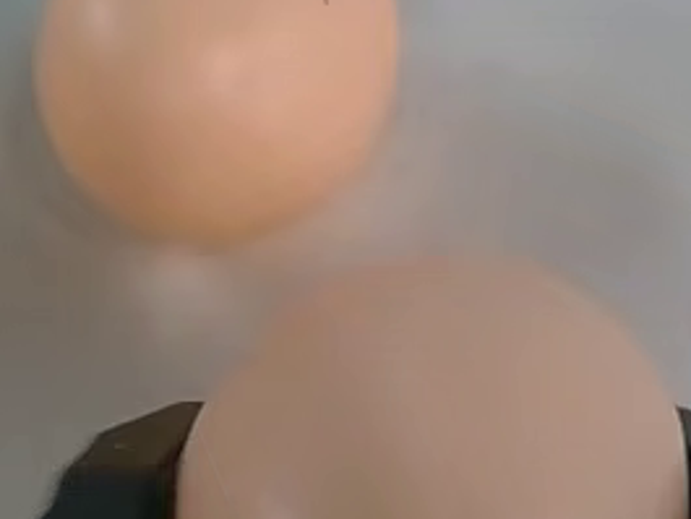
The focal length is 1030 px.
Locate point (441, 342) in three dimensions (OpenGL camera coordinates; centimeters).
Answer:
(0.7, -0.6, -7.5)

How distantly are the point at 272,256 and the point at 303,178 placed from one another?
15 mm

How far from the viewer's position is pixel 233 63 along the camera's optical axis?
4.34 inches

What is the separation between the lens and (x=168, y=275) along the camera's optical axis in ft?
0.423

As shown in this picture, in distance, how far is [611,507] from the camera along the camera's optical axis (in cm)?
6.8

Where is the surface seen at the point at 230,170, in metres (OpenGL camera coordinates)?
(-0.013, 0.009, -0.114)

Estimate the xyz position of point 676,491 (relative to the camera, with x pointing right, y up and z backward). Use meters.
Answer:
(0.024, -0.017, -0.072)

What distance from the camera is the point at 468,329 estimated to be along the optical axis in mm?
76

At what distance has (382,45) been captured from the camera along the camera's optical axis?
123 mm

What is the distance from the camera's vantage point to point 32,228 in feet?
0.443

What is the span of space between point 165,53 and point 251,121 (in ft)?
0.037

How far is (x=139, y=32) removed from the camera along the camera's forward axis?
0.362 ft

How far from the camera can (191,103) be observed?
11.0 cm

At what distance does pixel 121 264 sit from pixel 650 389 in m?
0.074

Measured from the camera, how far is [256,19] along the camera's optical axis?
0.365ft

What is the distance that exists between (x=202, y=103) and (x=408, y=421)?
53mm

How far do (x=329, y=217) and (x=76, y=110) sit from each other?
35mm

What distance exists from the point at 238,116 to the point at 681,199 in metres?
0.060
